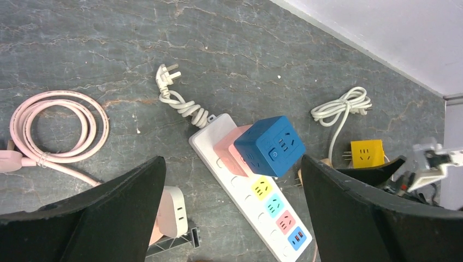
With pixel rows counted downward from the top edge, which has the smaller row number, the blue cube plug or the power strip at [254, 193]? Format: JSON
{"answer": "the blue cube plug"}

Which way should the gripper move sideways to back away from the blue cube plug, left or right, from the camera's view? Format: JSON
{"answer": "left"}

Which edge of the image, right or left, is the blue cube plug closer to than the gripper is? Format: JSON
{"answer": "right"}

